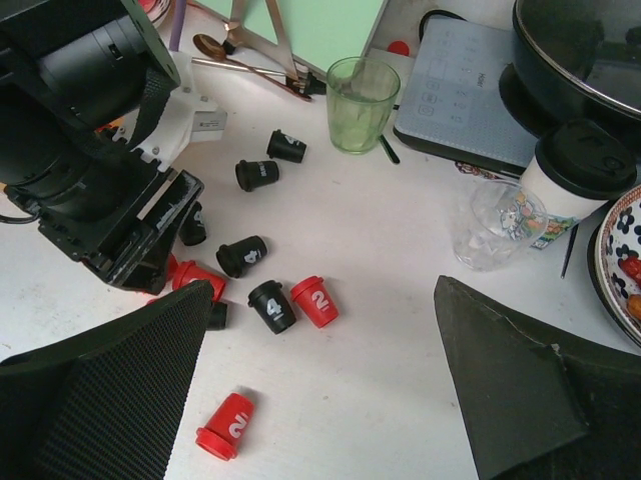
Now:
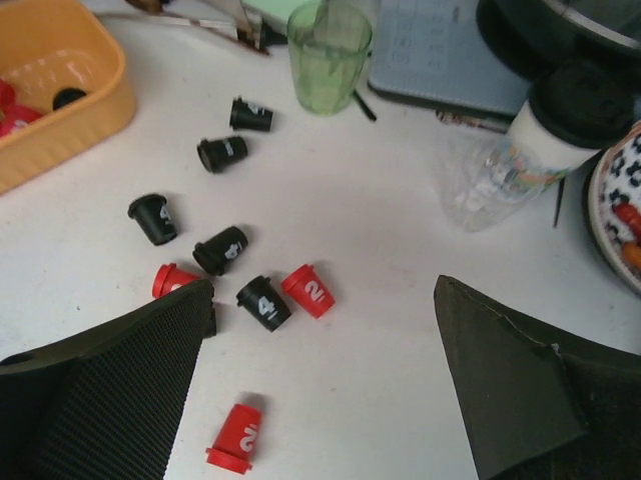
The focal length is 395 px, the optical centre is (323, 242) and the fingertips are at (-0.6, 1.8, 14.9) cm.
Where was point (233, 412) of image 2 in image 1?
[228, 399]
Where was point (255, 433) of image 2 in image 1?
[245, 423]
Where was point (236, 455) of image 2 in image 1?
[224, 438]
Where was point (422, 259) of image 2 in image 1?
[427, 289]
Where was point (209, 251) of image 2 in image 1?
[231, 252]
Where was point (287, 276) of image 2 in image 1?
[297, 283]
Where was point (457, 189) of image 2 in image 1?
[468, 230]
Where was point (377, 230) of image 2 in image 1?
[387, 258]
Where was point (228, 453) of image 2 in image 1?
[217, 434]
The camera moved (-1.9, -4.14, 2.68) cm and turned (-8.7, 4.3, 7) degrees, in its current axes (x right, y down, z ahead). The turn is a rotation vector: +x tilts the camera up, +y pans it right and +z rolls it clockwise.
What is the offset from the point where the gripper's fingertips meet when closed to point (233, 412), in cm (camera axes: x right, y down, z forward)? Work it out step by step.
In image 1: (228, 399)
Lens distortion: small
With the camera's turn undone = (228, 399) rotated by (8.7, -4.3, -7) degrees = (217, 347)
Shift in y = 347 − 412 = -65 px
Pixels from centre = 347 − 242 = 105 px
Depth = (focal length × move down − pixels from centre × move ahead) / shift = (395 × (-4.14) − 105 × 2.68) / (-65) = (-1635.3 − 281.4) / (-65) = -1916.7 / (-65) = 29.5 cm
Right of the camera ≈ -6.8 cm
Down from the camera ≈ 12.9 cm
Offset = (right, down, depth) − fingertips = (-6.8, 12.9, 29.5) − (-0.6, 1.8, 14.9) = (-6.2, 11.1, 14.6) cm
Between the fingers? no
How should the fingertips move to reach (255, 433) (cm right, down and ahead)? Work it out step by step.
In image 1: (245, 423)
Lens distortion: small
With the camera's turn undone = (245, 423) rotated by (8.7, -4.3, -7) degrees = (237, 366)
Shift in y = 366 − 433 = -67 px
Pixels from centre = 366 − 242 = 124 px
Depth = (focal length × move down − pixels from centre × move ahead) / shift = (395 × (-4.14) − 124 × 2.68) / (-67) = (-1635.3 − 332.32) / (-67) = -1967.62 / (-67) = 29.4 cm
Right of the camera ≈ -5.1 cm
Down from the camera ≈ 14.4 cm
Offset = (right, down, depth) − fingertips = (-5.1, 14.4, 29.4) − (-0.6, 1.8, 14.9) = (-4.5, 12.6, 14.5) cm
Between the fingers? no
